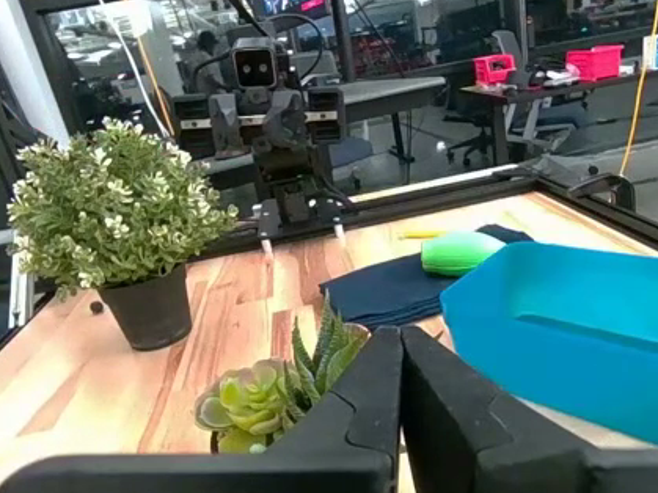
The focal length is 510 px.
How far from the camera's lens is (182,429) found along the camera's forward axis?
0.393 metres

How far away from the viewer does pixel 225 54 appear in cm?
57.9

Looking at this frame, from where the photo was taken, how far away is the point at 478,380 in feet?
0.251

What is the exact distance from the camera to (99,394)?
0.462 meters

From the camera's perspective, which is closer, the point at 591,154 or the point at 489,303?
the point at 489,303

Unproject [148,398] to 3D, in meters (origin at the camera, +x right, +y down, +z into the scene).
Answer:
(-0.155, 0.130, 0.442)

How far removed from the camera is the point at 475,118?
3416 mm

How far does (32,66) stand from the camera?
309.5 cm

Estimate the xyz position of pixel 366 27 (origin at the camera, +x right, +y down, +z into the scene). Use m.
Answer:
(0.255, -1.462, 3.430)

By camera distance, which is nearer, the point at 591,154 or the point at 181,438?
the point at 181,438

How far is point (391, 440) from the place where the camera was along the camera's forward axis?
61 mm

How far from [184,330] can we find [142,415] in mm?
127

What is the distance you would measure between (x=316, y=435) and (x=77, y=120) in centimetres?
390.9

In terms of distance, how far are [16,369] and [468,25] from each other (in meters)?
3.545

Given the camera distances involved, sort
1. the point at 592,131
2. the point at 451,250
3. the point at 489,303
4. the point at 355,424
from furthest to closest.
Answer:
the point at 592,131, the point at 451,250, the point at 489,303, the point at 355,424

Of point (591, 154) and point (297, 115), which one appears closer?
point (297, 115)

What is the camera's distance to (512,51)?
118.80 inches

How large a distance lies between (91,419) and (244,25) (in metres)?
0.455

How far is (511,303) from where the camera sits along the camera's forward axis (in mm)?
443

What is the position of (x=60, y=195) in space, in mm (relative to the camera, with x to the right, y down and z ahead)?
(-227, -43, 443)

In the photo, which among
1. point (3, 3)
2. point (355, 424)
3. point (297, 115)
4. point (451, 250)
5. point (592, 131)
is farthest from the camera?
point (592, 131)

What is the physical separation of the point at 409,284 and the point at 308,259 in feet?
0.608

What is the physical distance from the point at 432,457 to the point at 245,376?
0.754 ft
